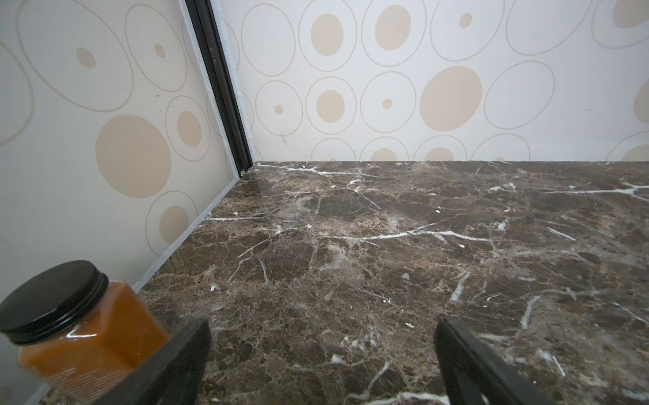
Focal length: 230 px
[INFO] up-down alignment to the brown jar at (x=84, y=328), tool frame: 0.030 m down.
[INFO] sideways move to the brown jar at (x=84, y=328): 0.135 m left.
